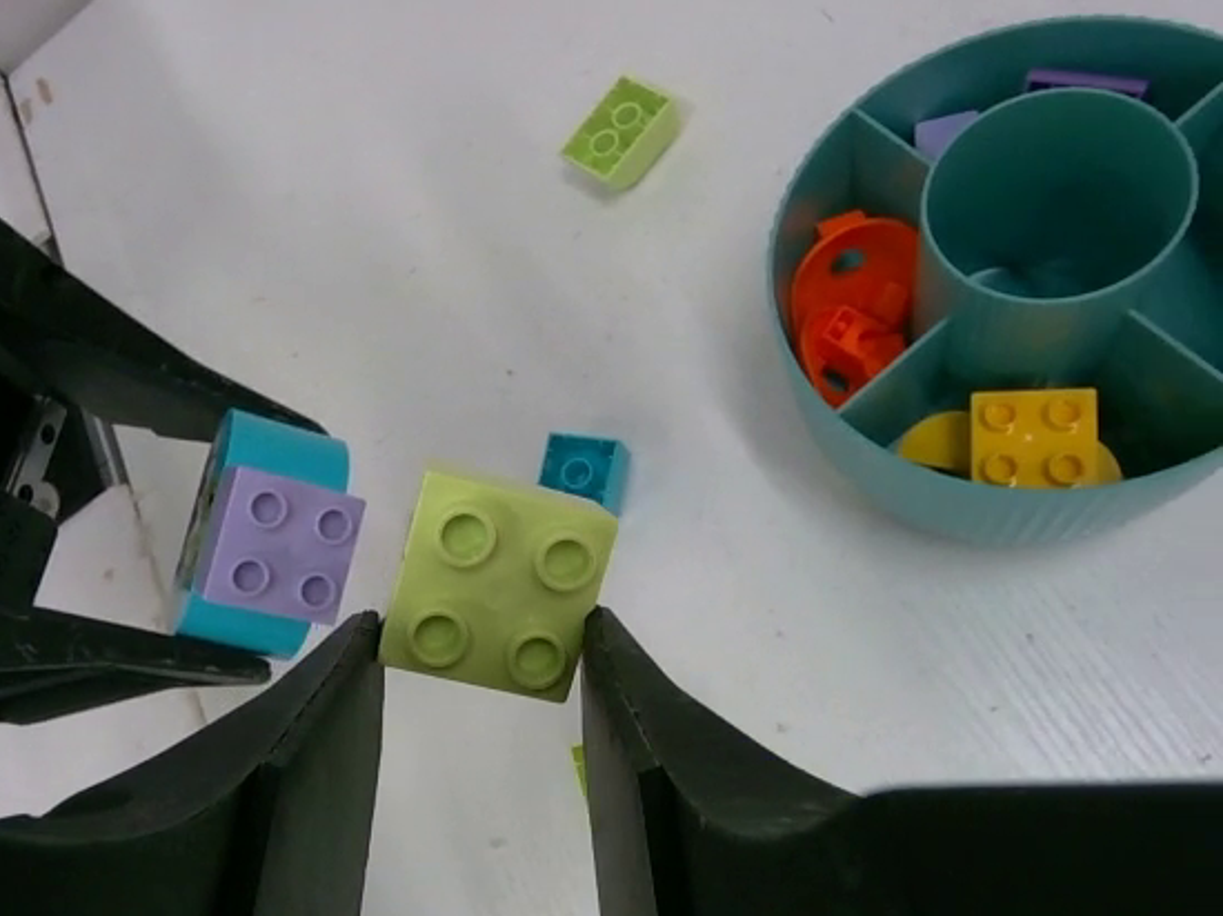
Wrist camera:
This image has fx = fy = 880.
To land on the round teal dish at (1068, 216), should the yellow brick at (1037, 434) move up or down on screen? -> up
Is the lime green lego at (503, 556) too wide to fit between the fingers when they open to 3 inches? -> no
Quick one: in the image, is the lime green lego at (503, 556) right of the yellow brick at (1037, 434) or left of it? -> left
